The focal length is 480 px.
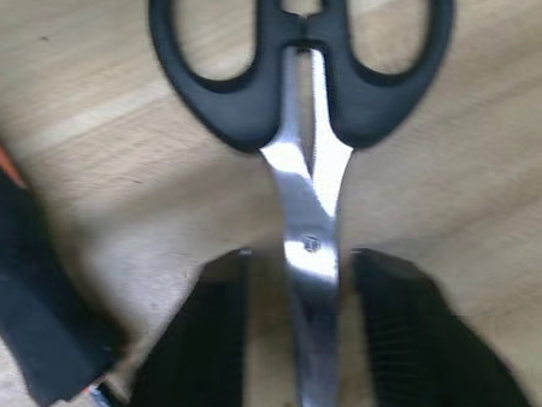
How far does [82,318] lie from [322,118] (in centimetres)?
6.5

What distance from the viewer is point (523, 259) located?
10.9cm

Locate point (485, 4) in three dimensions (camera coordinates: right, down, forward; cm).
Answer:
(4.9, -4.5, 10.9)

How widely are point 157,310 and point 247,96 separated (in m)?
0.05

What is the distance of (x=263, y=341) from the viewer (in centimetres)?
10.5

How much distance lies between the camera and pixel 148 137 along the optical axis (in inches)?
4.20

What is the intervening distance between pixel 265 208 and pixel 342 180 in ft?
0.06

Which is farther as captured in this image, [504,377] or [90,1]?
[90,1]

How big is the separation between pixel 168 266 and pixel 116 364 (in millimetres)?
23

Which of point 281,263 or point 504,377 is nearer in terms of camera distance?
point 504,377

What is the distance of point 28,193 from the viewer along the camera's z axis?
0.328ft

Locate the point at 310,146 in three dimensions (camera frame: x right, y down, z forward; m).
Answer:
(0.008, -0.012, 0.104)

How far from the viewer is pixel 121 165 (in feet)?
0.35

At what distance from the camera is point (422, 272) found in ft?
0.28

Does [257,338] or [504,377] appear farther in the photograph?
[257,338]

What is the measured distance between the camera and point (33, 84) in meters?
0.11

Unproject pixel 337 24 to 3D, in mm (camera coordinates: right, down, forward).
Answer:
(14, -38, 103)

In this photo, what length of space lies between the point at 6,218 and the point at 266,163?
5.4cm

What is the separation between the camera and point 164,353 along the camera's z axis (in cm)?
7.1

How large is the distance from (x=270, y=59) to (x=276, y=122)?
0.01m

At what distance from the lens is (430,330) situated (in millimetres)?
72
